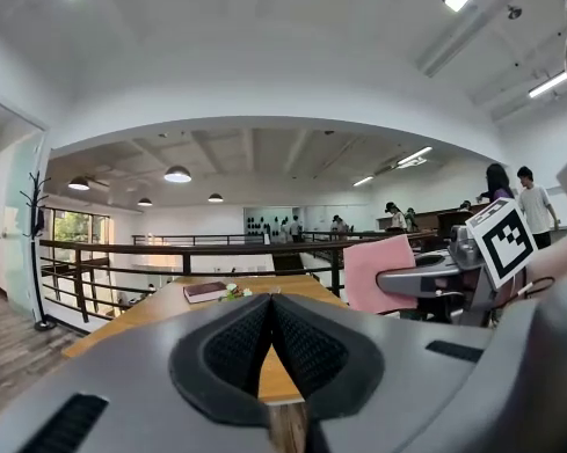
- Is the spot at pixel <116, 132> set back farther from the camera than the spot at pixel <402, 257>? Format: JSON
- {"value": true}
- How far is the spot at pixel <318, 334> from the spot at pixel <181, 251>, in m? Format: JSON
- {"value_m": 1.5}
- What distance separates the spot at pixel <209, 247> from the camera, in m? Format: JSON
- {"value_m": 1.3}
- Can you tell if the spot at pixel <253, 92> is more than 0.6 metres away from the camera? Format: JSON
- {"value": true}
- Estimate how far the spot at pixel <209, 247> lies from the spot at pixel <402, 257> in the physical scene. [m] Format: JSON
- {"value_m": 1.4}
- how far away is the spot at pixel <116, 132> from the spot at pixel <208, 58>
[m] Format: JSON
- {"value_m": 1.3}
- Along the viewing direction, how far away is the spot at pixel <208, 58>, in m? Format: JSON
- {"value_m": 1.3}
